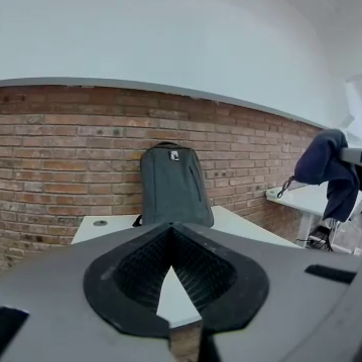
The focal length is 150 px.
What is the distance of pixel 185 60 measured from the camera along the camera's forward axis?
0.60 m

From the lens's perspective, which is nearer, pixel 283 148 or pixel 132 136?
pixel 132 136

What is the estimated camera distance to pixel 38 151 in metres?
0.56

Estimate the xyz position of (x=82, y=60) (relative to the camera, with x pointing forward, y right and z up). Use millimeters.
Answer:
(434, -416, 503)

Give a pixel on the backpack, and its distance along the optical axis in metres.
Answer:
[174,187], 0.599 metres

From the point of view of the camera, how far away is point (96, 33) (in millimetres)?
415

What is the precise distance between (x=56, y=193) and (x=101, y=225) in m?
0.29

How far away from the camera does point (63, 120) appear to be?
57.6 centimetres

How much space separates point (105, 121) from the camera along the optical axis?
65.7 cm

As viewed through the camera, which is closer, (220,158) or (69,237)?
(69,237)

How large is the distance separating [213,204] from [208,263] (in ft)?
3.02

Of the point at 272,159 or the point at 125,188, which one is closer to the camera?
the point at 125,188

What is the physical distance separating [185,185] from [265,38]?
1.22 meters

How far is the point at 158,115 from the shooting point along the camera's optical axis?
29.60 inches

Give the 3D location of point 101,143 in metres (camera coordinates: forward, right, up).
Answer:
(0.671, -0.395, 0.176)

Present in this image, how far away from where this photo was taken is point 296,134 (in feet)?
4.10

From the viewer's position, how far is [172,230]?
4.26 inches

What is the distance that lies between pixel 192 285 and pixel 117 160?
72.3 cm
